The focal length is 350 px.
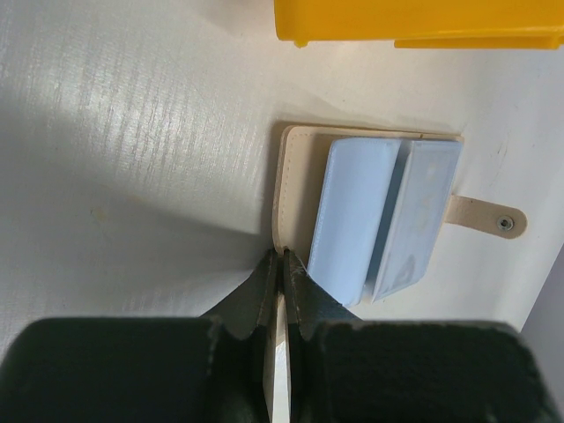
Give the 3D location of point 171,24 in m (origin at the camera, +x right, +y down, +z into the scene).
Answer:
(-0.031, -0.052, 0.093)

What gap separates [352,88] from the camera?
145 mm

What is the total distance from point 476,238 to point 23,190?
32.5cm

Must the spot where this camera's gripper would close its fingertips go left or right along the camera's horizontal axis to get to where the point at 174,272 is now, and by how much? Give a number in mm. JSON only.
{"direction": "left", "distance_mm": 37}

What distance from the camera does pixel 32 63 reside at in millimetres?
78

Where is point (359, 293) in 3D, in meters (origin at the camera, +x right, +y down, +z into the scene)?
(0.042, 0.042, 0.194)

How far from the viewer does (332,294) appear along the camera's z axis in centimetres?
17.4

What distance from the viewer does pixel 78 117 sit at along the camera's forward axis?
0.087m

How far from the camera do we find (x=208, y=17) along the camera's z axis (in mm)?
98

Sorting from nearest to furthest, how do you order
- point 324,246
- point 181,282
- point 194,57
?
point 194,57, point 181,282, point 324,246

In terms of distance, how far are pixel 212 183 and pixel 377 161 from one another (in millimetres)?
80

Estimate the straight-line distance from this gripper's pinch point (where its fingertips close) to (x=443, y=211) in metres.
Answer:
0.135

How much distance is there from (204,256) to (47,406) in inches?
3.85

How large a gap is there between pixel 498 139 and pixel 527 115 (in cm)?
5.2

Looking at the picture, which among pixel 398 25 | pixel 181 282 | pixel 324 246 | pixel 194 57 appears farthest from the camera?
pixel 324 246

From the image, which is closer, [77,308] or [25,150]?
[25,150]

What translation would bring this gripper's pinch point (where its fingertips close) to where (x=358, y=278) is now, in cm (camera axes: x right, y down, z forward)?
(4.1, 1.6, 3.7)

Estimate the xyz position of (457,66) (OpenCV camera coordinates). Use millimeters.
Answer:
(97, -84, 191)

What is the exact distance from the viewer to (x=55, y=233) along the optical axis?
0.093 meters

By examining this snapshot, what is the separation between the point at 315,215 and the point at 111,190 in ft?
0.274

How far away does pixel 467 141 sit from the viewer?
0.230 meters

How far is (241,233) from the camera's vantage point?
0.439 ft

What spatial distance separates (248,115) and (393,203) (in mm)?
97

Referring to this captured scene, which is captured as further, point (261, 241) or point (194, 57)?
point (261, 241)

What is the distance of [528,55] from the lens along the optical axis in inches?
9.71

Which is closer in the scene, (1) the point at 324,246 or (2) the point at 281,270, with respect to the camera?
(2) the point at 281,270

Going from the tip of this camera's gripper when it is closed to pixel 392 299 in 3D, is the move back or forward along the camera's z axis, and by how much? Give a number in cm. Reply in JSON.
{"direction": "forward", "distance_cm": 8.6}
